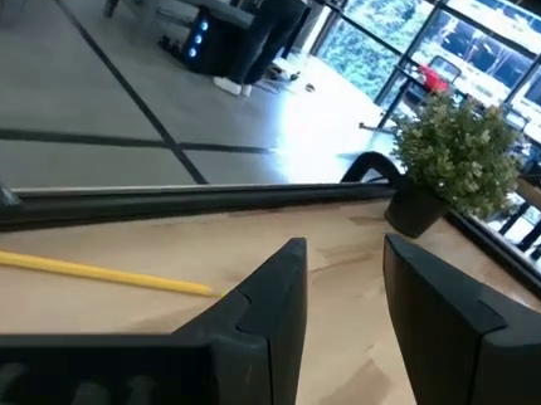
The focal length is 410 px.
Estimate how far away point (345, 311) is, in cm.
38.9
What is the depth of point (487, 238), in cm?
77.3
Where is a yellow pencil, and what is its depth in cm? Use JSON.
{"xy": [23, 260], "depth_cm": 25.2}
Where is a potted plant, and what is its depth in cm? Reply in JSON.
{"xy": [454, 142], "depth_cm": 53.7}
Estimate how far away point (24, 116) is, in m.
1.71
